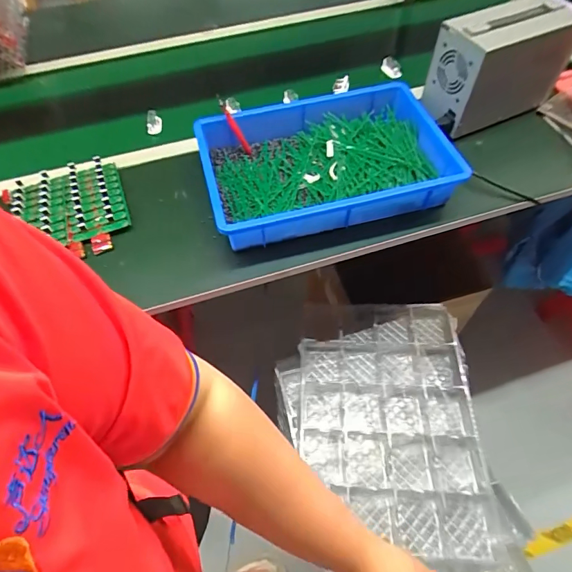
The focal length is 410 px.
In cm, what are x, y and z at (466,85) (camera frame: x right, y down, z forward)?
(33.8, -37.5, 76.1)

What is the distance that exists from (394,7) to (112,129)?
84.6 centimetres

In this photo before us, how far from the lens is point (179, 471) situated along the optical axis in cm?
32.6

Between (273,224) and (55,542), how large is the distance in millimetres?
544

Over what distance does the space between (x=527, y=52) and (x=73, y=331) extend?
33.02 inches

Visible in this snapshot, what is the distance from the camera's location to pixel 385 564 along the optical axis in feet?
1.168

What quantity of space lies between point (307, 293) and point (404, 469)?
0.465 meters

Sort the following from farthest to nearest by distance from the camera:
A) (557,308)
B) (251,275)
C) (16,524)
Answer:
1. (557,308)
2. (251,275)
3. (16,524)

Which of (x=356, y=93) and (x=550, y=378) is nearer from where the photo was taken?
(x=356, y=93)

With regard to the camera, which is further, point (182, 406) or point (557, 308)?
point (557, 308)

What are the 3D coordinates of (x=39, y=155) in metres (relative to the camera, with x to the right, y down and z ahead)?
(-0.603, -0.320, 0.995)

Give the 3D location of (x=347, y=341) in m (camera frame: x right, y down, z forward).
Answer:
(0.127, 0.114, 0.831)

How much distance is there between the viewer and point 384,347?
83.6 centimetres

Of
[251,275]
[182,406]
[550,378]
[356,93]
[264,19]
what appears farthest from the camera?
[550,378]

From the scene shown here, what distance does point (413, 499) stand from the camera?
25.91 inches

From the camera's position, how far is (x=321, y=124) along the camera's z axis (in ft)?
2.712

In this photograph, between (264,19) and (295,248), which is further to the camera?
(264,19)

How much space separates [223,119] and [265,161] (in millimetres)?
113

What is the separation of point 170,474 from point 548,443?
1.271m

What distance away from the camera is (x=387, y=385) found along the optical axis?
771mm

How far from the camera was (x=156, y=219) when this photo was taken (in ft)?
2.554

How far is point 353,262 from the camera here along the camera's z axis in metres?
1.202

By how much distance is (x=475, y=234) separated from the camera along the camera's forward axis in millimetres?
1112
